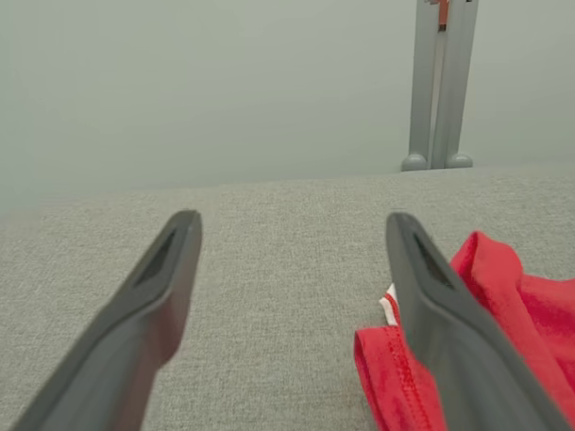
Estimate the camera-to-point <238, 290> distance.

roughly 29.4 centimeters

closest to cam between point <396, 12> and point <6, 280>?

point <6, 280>

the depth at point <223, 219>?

roughly 37.4 centimeters

